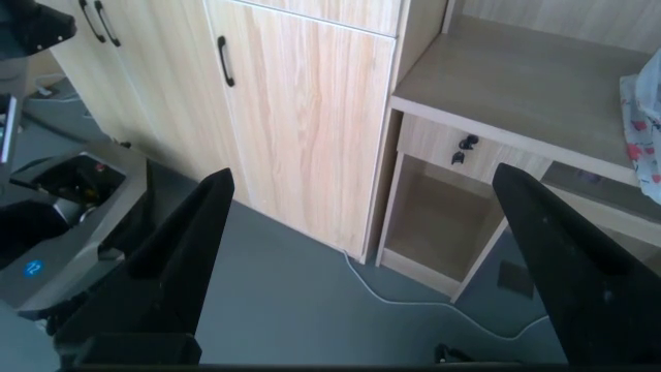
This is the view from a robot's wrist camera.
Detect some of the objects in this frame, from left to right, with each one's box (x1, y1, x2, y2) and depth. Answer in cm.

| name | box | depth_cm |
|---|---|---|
| wooden cabinet | [39, 0, 159, 157] | 106.6 |
| wooden cabinet | [103, 0, 251, 206] | 86.6 |
| wooden cabinet | [207, 0, 395, 257] | 75.6 |
| wooden desk | [377, 16, 661, 302] | 67.3 |
| wooden cabinet | [377, 152, 507, 302] | 113.5 |

